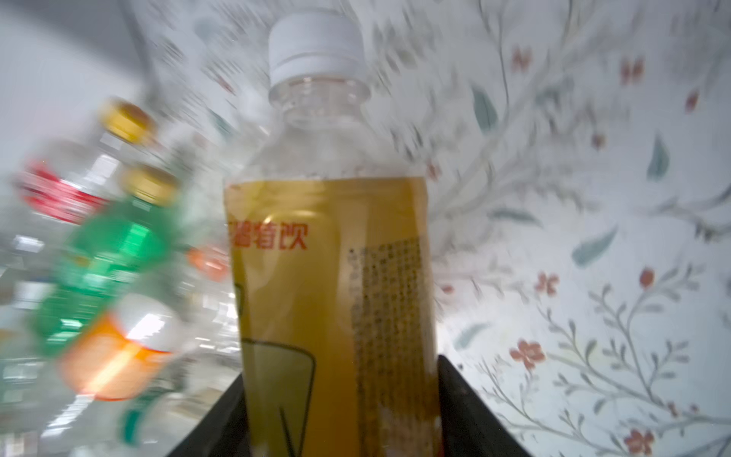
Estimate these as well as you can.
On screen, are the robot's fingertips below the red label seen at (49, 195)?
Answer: Yes.
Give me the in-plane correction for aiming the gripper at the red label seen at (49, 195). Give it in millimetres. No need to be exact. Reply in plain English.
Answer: The move is 223 millimeters to the left and 18 millimeters up.
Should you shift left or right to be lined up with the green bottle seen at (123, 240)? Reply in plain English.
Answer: For the green bottle, it's left.
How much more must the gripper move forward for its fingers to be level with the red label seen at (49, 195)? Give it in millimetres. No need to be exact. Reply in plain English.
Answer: Around 119 millimeters to go.
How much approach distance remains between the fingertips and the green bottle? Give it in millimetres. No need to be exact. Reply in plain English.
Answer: Approx. 107 millimeters.
